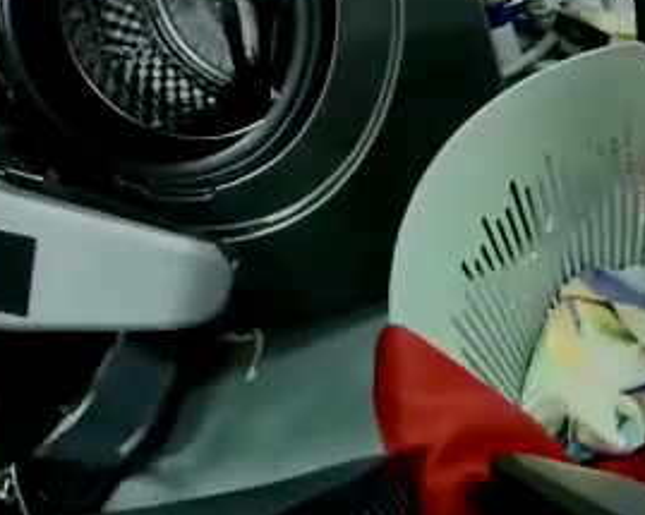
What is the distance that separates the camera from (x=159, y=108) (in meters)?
0.67

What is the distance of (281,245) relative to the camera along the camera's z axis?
48.5 centimetres

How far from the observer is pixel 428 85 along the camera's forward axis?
1.028ft

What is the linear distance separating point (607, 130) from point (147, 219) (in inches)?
20.09

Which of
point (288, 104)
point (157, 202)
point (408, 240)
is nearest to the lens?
point (408, 240)

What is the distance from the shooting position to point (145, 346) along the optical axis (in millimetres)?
635

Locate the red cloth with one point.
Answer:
(430,420)

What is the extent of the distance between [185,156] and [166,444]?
50.6 centimetres

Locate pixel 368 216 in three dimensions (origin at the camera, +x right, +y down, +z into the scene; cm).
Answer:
(5.2, -4.9, 43.3)

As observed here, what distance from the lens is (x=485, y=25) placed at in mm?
268

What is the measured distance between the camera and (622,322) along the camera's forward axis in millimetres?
237

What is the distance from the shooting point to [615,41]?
490mm

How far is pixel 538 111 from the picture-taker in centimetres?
20.9

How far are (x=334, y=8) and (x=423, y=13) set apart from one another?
0.07 m

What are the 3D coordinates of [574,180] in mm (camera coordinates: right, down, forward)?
(193, -66, 237)

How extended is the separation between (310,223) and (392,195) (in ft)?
0.35

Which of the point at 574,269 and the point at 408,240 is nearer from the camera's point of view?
the point at 408,240

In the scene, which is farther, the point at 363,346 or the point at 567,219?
the point at 363,346
